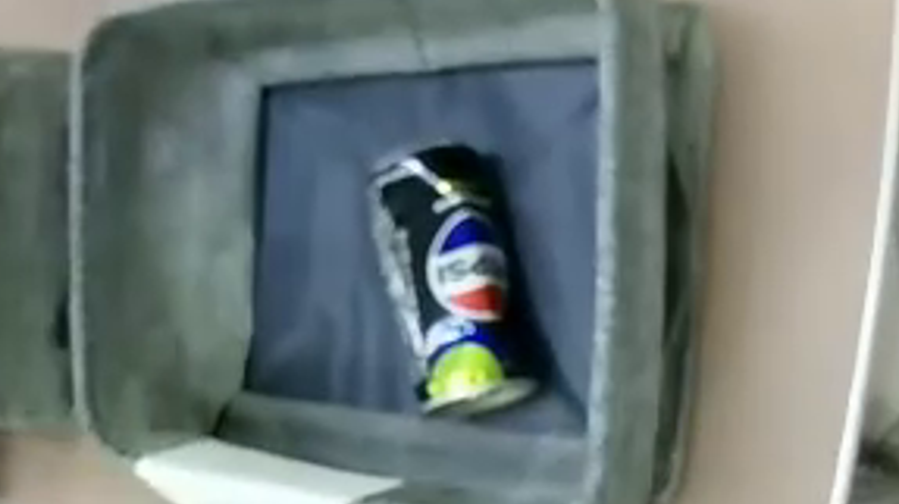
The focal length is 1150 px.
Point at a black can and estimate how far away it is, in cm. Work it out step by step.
Location: (436, 201)
Endpoints: (424, 148), (482, 411)
Apparent size = √((482 - 424)² + (411 - 148)²) = 269 px
Real size ≈ 11.6 cm
Distance from the camera = focal length · real size / apparent size = 1150 · 11.6 / 269 = 49.6 cm
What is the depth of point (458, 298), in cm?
47.5
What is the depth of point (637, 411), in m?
0.41
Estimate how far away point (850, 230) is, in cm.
42.8
